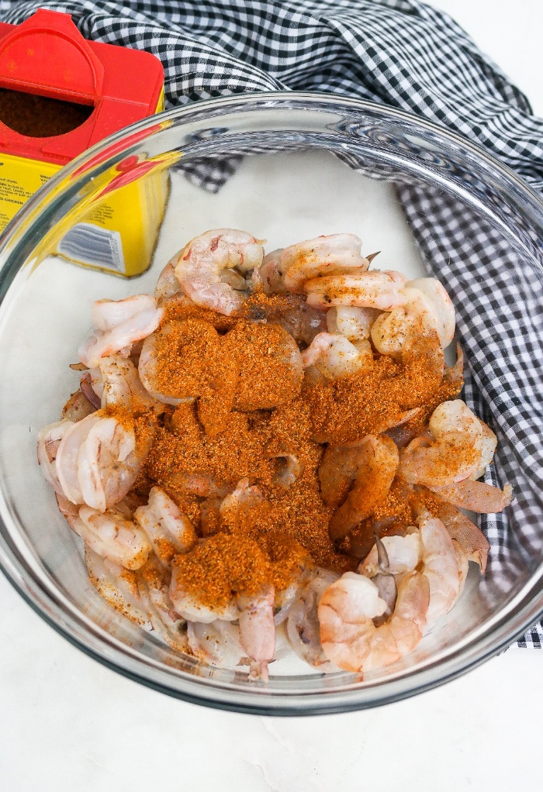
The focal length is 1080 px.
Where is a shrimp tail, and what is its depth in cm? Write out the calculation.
Location: (476, 496)
Endpoints: (430, 488), (511, 500)
Span in the image = √((511 − 430)² + (500 − 488)²) = 82 px
Physical span ≈ 3.7 cm
Depth = focal length × physical span ÷ span in the image = 1080 × 3.7 ÷ 82 = 48.7 cm
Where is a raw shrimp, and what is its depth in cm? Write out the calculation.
Location: (360, 626)
Endpoints: (320, 638), (428, 602)
Span in the image = √((428 − 320)² + (638 − 602)²) = 114 px
Physical span ≈ 4.7 cm
Depth = focal length × physical span ÷ span in the image = 1080 × 4.7 ÷ 114 = 44.5 cm
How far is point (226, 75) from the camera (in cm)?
52.9
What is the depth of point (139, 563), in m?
0.45
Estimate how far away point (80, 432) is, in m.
0.45
